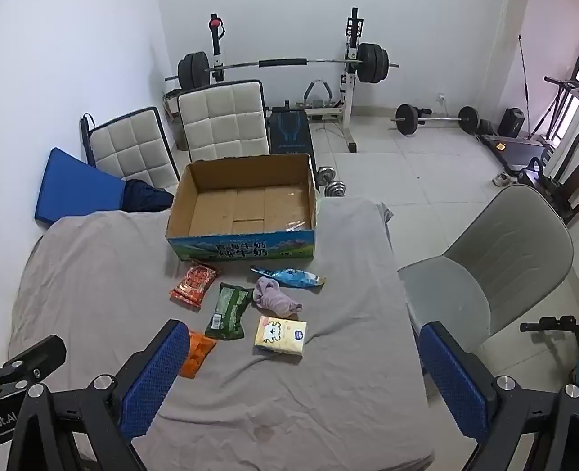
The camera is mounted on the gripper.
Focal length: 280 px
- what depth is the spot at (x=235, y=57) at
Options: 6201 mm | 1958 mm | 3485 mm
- 1958 mm
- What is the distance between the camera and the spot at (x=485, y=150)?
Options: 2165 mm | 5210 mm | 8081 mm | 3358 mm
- 2165 mm
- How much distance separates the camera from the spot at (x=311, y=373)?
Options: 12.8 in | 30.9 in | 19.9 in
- 19.9 in
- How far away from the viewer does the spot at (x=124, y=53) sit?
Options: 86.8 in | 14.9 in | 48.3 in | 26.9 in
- 48.3 in
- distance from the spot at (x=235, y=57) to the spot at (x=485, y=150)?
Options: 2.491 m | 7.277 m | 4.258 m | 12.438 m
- 2.491 m
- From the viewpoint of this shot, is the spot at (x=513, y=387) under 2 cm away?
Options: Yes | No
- No
